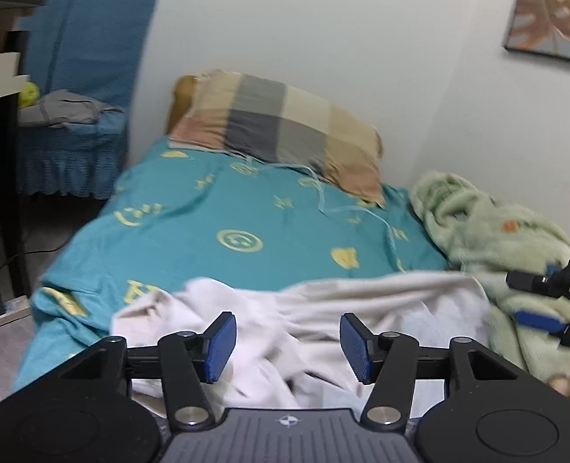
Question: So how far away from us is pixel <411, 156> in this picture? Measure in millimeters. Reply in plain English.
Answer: Along the camera's viewing axis, pixel <411, 156> is 1461 millimeters out.

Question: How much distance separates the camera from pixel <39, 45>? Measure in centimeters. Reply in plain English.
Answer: Measured from the camera, pixel <39, 45> is 83.7 centimeters away.

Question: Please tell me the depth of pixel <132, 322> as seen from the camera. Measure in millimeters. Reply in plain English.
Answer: The z-distance from the camera to pixel <132, 322> is 303 millimeters.

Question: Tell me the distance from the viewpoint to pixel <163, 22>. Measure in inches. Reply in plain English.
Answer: The camera is separated from pixel <163, 22> by 40.8 inches.

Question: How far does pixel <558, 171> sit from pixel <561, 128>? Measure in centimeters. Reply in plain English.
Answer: From pixel <561, 128> to pixel <558, 171> it is 15.1 centimeters.

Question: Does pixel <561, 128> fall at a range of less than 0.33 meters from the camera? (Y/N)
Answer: N.

